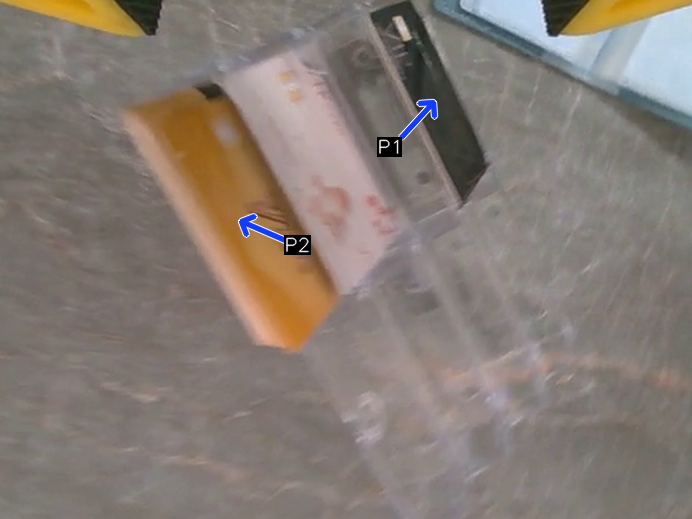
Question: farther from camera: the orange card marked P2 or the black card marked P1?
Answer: The black card.

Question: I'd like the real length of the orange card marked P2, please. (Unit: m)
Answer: 0.092 meters.

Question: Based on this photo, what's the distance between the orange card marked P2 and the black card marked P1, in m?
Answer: 0.104 meters.

